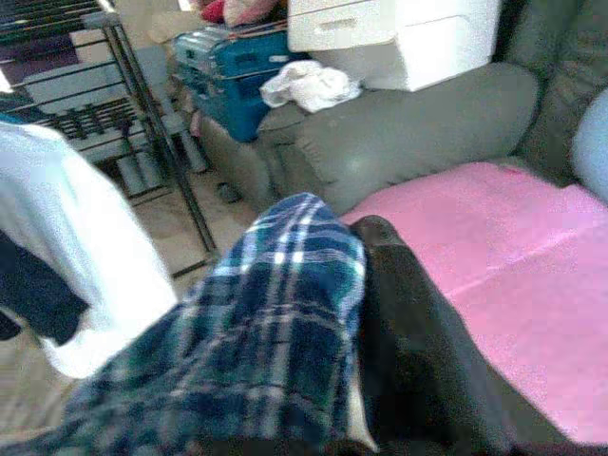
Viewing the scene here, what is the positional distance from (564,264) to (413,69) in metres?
0.471

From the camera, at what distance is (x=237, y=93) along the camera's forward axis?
96.2 cm

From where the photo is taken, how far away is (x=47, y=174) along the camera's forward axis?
1.976 feet

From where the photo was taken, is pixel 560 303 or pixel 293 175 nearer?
pixel 560 303

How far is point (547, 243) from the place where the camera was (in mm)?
604

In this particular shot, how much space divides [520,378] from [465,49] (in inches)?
28.80

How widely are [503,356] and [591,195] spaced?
16.47 inches

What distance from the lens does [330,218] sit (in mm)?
91

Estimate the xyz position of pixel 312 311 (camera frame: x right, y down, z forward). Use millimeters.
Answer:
(1, 15, 66)

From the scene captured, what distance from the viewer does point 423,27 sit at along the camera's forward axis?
29.85 inches

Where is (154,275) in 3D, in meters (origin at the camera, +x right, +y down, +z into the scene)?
(-0.278, 0.096, 0.719)

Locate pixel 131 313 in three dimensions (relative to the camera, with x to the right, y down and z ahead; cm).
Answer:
(-32.0, 16.9, 71.6)

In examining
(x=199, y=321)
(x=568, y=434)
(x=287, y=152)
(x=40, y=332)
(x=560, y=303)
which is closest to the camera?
(x=199, y=321)

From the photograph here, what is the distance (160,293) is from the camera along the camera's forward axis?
732mm

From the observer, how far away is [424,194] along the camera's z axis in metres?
0.694

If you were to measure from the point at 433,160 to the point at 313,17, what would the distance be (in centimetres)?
42.4

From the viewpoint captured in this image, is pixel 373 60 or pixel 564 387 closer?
pixel 564 387

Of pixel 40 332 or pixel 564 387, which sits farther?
pixel 40 332

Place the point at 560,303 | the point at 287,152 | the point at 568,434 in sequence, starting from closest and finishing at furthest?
the point at 568,434, the point at 560,303, the point at 287,152

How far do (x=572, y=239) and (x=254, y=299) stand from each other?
0.685 meters

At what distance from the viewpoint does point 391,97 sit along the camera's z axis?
0.805 meters

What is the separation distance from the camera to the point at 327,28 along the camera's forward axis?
84.5 centimetres

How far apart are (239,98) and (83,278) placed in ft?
1.810
